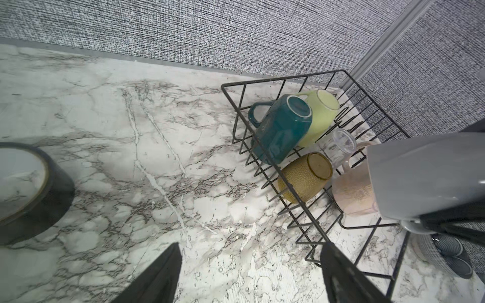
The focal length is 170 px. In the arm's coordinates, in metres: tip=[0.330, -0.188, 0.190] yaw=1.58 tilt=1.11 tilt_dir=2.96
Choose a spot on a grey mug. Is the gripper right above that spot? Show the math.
Grey mug: at (425, 178)
Spot straight below the gripper: (198, 271)
Gap right in the image ≈ 0.158 m
Gap up in the image ≈ 0.059 m
Image right, in the arm's axes = (cos(yaw), sin(yaw)) = (cos(1.58), sin(1.58)) = (-0.009, 1.000)
Image up, in the arm's axes = (-sin(yaw), cos(yaw)) = (-1.000, -0.009)
Move = gap right · image right + gap up · image up = 0.158 · (-0.009, 1.000) + 0.059 · (-1.000, -0.009) = (-0.060, 0.157) m
Goal = tip + move = (0.330, -0.188) + (-0.060, 0.157) = (0.270, -0.031) m
Length of the move = √((-0.060)² + 0.157²) = 0.168 m
Lined up (within 0.02 m)? 0.168 ≥ 0.02, so no
